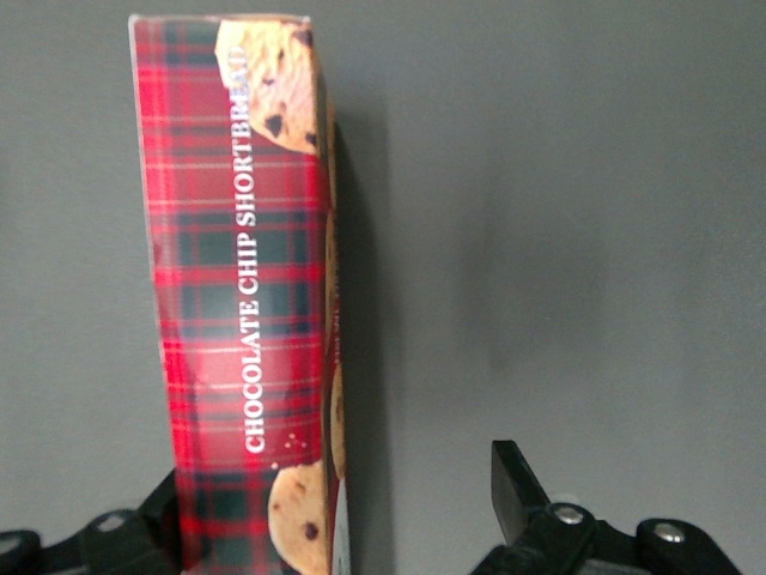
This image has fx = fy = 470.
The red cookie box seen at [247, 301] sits 7.9 centimetres from the gripper's fingertips.
